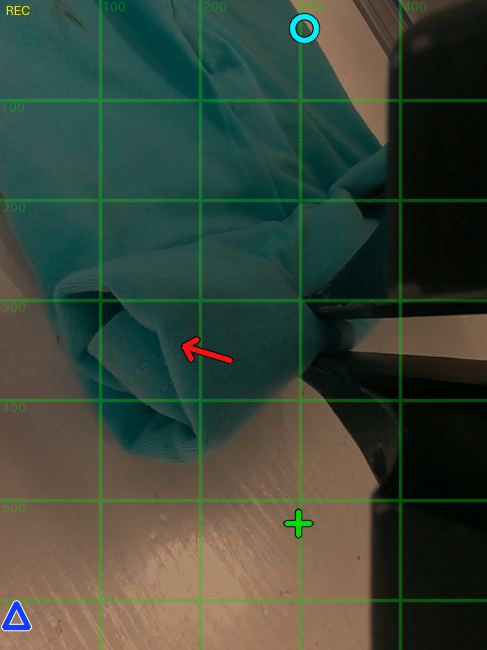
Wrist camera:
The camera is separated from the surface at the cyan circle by 9.6 in.
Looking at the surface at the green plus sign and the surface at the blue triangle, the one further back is the surface at the green plus sign.
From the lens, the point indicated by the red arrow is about 4.3 in away.
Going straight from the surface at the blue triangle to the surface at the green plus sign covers 3.2 in.
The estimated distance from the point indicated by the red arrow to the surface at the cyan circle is 8.7 in.
